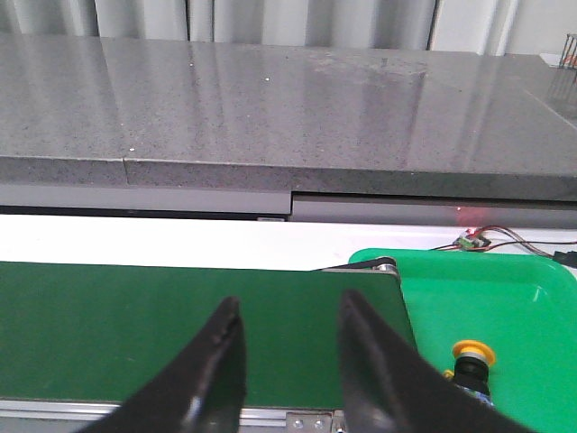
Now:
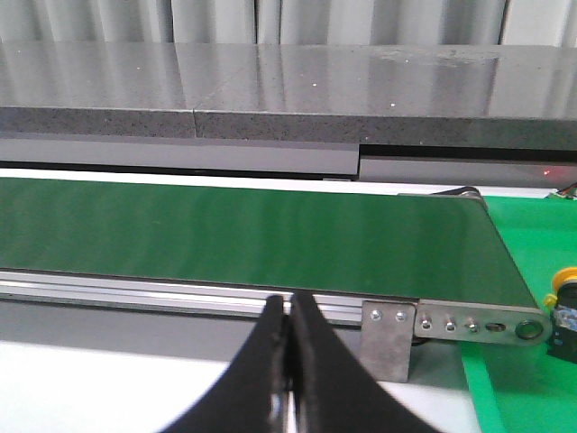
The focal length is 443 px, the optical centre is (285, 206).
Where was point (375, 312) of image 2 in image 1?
[297, 422]
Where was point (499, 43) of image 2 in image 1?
[427, 47]
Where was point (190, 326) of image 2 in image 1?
hidden
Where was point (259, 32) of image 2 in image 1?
[191, 23]
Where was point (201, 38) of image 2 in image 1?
[129, 30]
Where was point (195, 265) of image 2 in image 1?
[131, 380]
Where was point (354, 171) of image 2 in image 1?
[288, 211]
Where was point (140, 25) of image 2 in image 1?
[59, 16]
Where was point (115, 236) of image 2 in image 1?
[50, 343]
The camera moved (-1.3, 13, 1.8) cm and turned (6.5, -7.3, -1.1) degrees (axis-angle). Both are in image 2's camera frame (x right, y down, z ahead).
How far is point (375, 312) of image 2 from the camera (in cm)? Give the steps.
Same point in image 1: (297, 422)
Lens distortion: small
With the camera's turn undone = (297, 422) rotated by (-6.5, 7.3, 1.1) degrees = (352, 492)
Parallax in y = 492 − 312 = 180 px
Pixels from centre = 492 − 206 = 286 px
Depth = (focal length × move down − pixels from centre × move ahead) / parallax = (443 × 13 − 286 × 1.8) / 180 = (5759 − 514.8) / 180 = 5244.2 / 180 = 29.1 cm
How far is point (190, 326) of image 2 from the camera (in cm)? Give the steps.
Same point in image 1: hidden, so can't triangulate
Estimated depth ≈ 37.3 cm
